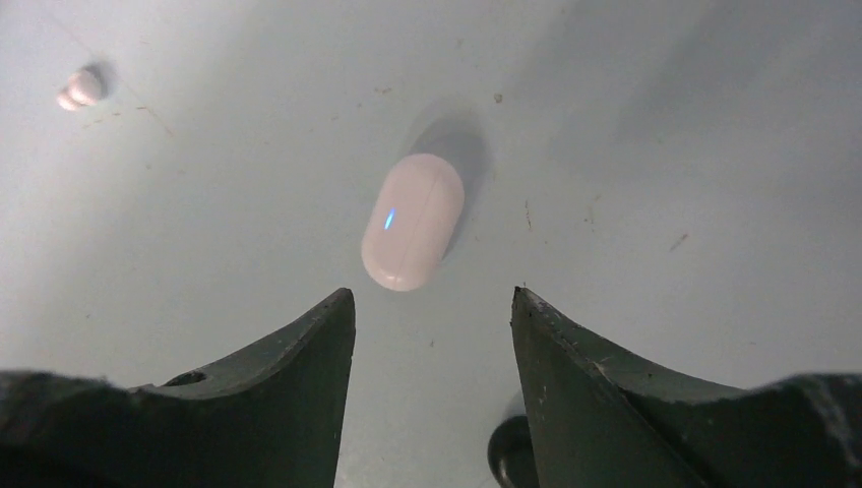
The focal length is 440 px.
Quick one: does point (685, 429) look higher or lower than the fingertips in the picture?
lower

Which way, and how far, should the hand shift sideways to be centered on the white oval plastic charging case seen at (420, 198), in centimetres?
left: 0.7 centimetres

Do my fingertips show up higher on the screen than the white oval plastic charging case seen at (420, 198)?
no

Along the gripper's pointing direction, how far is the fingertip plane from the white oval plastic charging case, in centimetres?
about 7.4 centimetres

